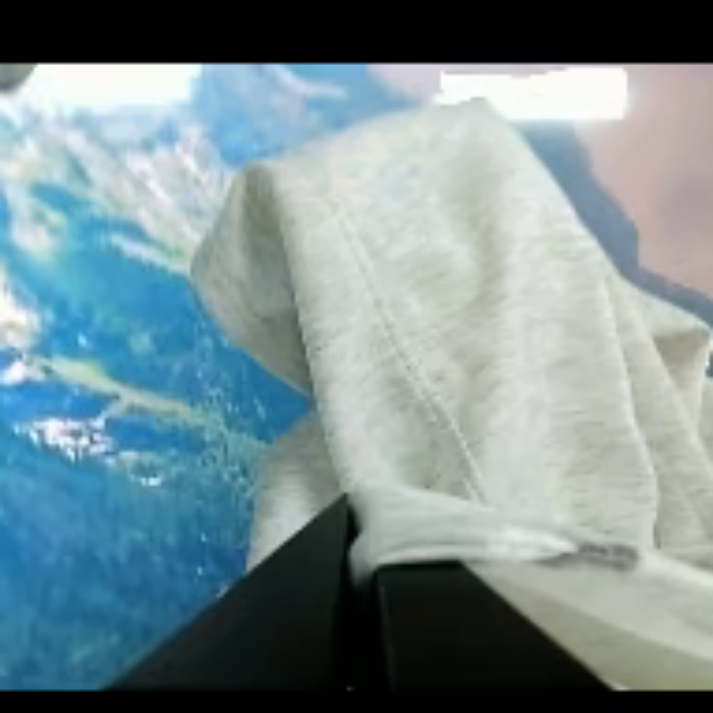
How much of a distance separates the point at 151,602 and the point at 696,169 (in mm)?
450

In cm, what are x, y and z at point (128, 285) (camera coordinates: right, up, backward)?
(-9.4, 2.9, -37.0)

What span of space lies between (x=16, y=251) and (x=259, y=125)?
0.419 ft

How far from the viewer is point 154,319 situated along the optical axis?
0.376m

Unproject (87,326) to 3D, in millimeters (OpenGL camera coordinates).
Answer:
(-108, 12, -358)

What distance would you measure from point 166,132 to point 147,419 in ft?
0.403

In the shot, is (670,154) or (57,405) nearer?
(57,405)

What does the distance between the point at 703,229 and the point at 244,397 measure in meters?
0.363

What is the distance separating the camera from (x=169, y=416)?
376 mm

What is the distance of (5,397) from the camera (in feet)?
1.100

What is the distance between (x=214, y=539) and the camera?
0.383 metres

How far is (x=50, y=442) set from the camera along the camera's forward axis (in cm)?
34.4

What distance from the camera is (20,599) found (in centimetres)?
33.4

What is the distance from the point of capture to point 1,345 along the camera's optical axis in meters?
0.336

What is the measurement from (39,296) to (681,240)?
41.8 cm

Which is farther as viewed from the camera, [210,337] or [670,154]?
[670,154]

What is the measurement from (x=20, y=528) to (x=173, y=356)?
9.3 cm

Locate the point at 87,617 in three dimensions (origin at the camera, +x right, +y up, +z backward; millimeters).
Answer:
(-106, -103, -348)

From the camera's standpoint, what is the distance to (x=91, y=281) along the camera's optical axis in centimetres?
36.0

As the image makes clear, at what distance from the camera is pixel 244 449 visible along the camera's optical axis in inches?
15.68
